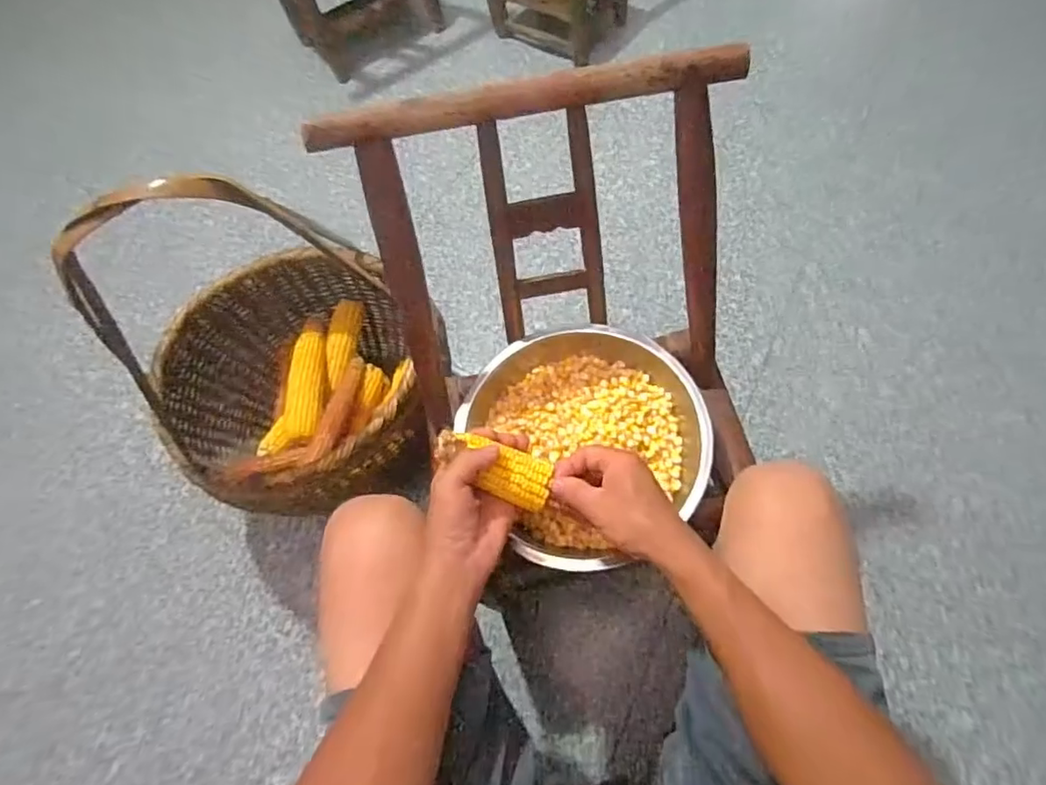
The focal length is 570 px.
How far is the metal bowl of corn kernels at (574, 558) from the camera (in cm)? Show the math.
Opposite edges: (452, 428), (713, 428)
True size ≈ 29.6 cm
Size in pixels = 713 - 452 = 261 px
Depth = focal length · true size / size in pixels = 570 · 29.6 / 261 = 64.6 cm
